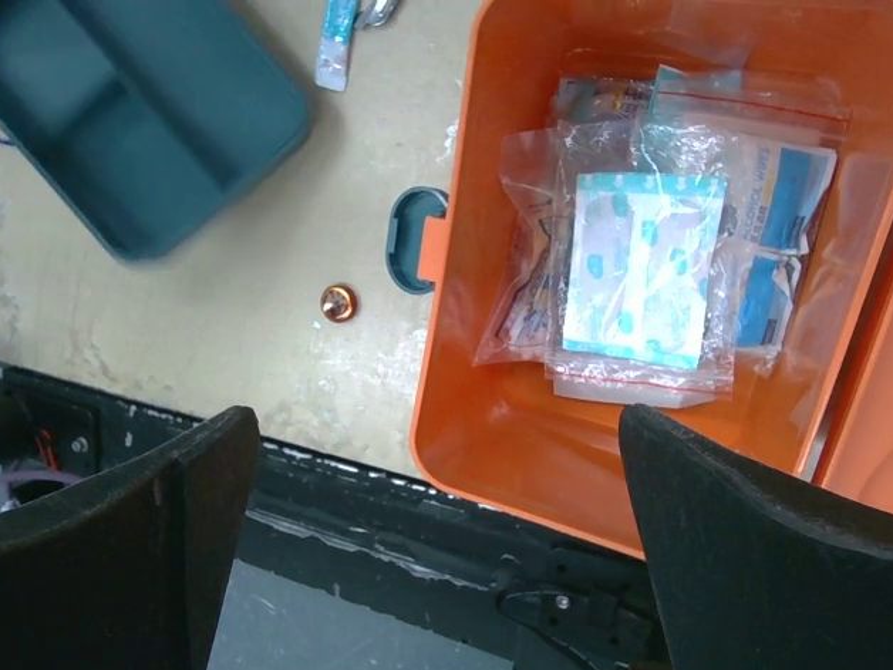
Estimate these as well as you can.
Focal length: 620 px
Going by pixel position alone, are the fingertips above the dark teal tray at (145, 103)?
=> no
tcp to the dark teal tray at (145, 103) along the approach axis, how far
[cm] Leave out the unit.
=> 32.1
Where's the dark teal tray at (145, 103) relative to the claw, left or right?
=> left
